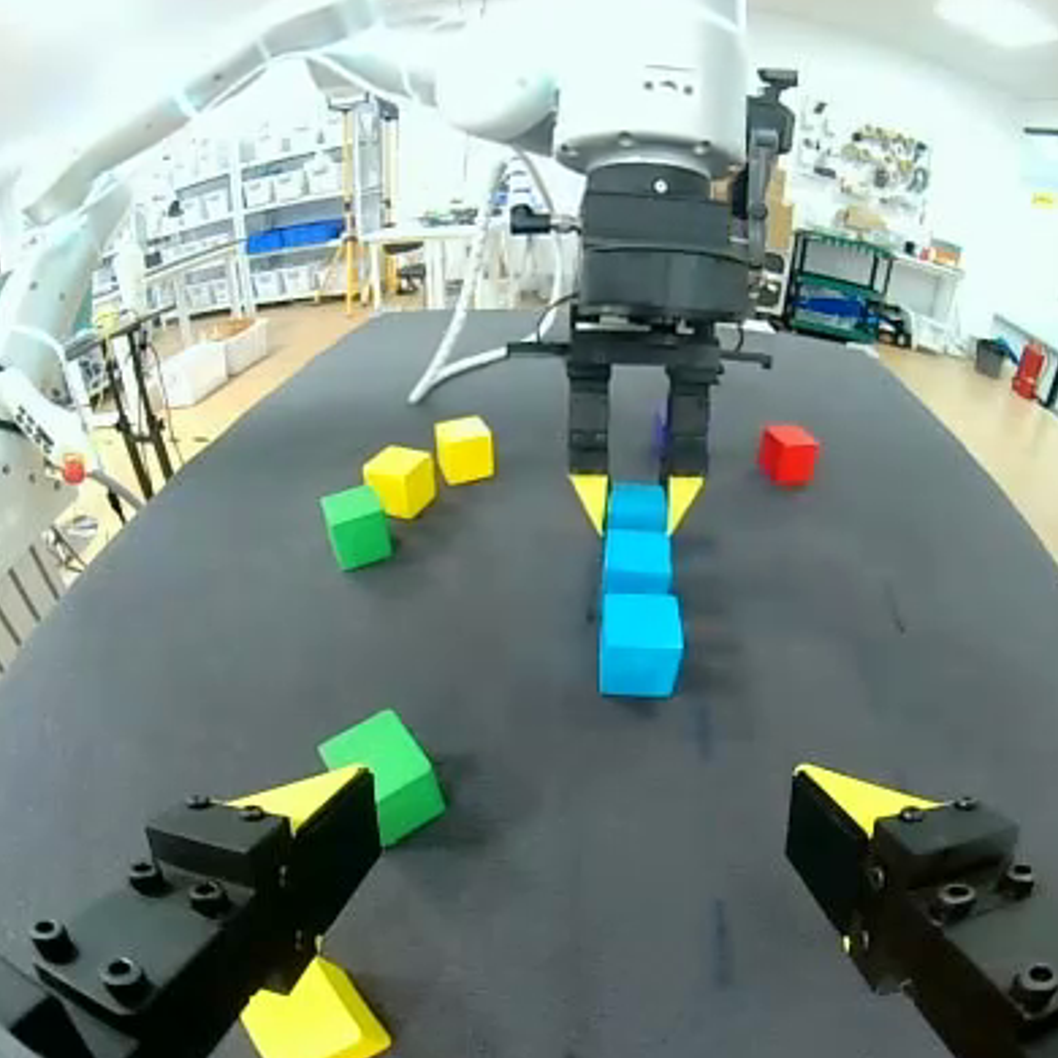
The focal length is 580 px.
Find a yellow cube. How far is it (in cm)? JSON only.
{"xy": [402, 473], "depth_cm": 30.3}
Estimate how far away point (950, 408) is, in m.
2.80
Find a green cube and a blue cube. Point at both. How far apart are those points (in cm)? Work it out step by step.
Green cube: pixel (408, 796), depth ≈ 16.4 cm
Blue cube: pixel (644, 622), depth ≈ 22.4 cm
Difference across the image ≈ 9.3 cm
Depth difference = 22.4 − 16.4 = 6.0 cm
Straight-line distance = √(difference across the image² + depth difference²) = √(9.3² + 6.0²) = 11.1 cm
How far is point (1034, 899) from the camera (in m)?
0.05
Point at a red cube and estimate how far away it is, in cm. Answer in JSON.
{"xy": [788, 446], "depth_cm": 36.2}
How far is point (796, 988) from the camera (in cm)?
13.9
